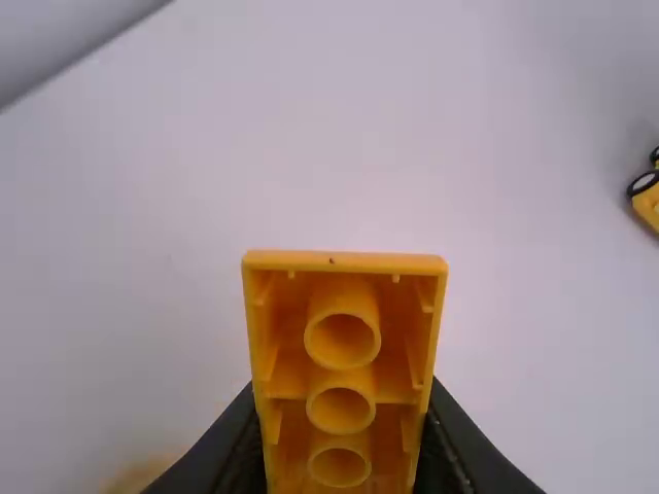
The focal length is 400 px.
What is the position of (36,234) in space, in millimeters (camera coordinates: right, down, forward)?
(-172, -10, 226)

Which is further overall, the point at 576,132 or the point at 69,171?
the point at 576,132

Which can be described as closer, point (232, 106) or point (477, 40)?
point (232, 106)

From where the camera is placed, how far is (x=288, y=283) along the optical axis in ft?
0.234

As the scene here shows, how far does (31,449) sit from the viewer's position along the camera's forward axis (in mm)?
202

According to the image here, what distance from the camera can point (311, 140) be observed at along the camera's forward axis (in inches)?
10.92

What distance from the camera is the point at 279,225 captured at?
258 millimetres

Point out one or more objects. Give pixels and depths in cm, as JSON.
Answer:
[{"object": "block", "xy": [342, 372], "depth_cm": 7.3}]

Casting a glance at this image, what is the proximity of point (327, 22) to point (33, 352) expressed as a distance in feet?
0.958

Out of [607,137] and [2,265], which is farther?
[607,137]

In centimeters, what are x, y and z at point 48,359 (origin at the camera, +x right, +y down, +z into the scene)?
(-15.5, 5.8, 21.3)

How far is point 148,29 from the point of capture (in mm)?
273

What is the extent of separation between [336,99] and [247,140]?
0.238ft

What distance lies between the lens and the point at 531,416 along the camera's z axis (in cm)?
26.5

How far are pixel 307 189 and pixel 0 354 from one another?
192 millimetres

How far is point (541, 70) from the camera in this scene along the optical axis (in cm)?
34.1

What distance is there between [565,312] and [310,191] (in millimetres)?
203

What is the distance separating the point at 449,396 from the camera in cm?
7.7
